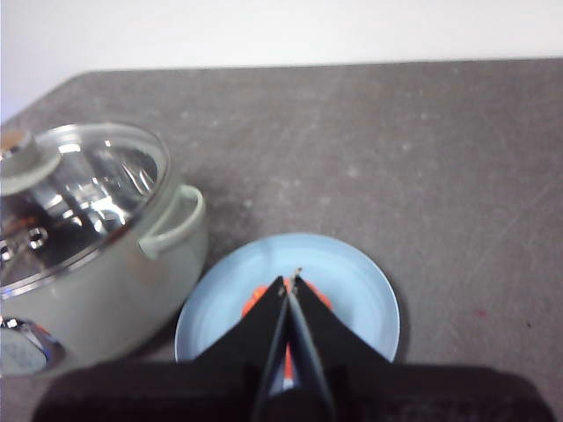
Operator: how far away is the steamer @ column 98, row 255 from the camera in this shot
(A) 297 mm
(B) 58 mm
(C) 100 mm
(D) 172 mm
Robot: A
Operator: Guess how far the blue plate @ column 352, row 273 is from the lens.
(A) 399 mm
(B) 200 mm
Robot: A
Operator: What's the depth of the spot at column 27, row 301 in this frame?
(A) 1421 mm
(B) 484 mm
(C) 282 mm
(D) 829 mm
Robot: C
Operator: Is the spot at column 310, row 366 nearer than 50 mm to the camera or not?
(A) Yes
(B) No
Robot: B
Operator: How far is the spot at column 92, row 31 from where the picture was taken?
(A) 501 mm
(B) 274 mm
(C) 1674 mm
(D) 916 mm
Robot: D
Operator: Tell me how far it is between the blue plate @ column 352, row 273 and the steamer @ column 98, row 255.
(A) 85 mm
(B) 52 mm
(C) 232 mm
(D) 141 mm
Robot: C
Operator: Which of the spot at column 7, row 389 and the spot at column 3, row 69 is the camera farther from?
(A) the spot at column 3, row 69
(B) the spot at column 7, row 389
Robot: A
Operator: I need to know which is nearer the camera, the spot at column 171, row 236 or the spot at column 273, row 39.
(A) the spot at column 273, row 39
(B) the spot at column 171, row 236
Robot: B
